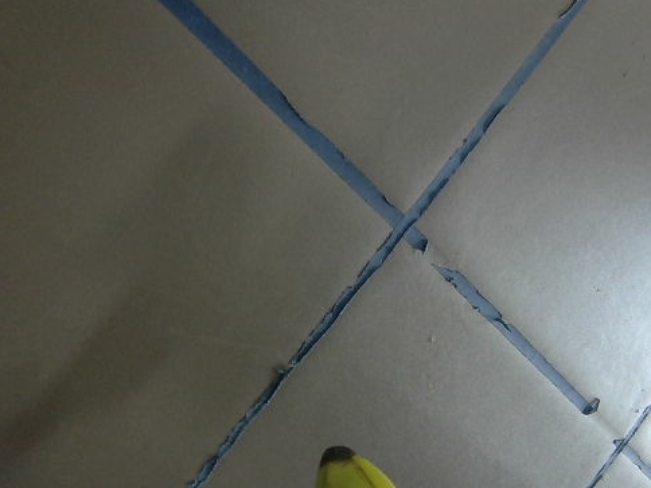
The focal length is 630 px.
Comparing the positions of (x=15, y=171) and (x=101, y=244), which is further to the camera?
(x=101, y=244)

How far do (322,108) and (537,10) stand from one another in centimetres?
15.2

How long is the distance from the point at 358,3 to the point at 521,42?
0.379ft

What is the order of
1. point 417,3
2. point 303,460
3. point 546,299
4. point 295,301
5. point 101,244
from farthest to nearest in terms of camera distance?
1. point 546,299
2. point 303,460
3. point 295,301
4. point 417,3
5. point 101,244

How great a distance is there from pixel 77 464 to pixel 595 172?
0.376 meters

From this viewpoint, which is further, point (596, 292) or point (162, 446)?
point (596, 292)

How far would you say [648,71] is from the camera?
1.416 ft

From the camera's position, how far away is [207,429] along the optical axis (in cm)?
35.3

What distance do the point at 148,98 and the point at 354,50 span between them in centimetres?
10.5

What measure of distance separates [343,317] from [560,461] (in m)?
0.308

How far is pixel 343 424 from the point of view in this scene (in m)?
0.403

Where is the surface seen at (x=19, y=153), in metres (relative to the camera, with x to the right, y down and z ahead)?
(-0.124, -0.037, 0.262)

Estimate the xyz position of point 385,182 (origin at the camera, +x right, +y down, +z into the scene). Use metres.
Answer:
(0.034, -0.035, 0.354)

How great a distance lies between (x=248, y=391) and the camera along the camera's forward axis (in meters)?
0.358

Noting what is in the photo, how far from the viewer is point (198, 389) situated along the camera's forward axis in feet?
1.120

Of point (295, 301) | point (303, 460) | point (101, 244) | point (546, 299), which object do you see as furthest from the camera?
point (546, 299)

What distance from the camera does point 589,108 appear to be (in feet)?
1.361

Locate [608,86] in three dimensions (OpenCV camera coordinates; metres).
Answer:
(0.193, -0.108, 0.417)

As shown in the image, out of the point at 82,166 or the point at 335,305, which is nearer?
the point at 82,166

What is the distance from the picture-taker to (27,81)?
10.04 inches

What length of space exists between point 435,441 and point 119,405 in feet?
0.772

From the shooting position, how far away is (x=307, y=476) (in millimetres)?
404

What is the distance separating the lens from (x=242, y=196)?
316 mm
